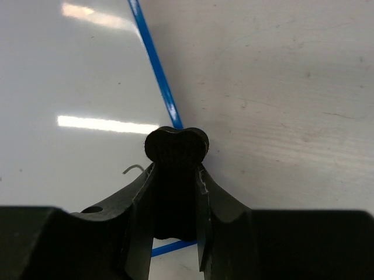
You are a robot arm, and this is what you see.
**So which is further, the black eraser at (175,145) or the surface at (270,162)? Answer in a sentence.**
That would be the surface at (270,162).

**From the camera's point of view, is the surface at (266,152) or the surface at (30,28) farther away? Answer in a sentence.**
I think the surface at (30,28).

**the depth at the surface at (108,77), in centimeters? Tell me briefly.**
Estimated at 23.0 cm.

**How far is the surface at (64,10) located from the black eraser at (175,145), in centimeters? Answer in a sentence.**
The distance is about 25.2 cm.

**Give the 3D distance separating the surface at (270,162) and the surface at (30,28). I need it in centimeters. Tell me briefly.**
Approximately 33.8 cm.

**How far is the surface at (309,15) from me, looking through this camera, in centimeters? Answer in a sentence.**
The camera is 16.1 cm from the surface at (309,15).

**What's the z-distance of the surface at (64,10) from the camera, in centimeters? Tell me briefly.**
Close to 27.2 cm.

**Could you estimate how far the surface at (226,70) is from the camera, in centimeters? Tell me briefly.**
About 18.1 cm.

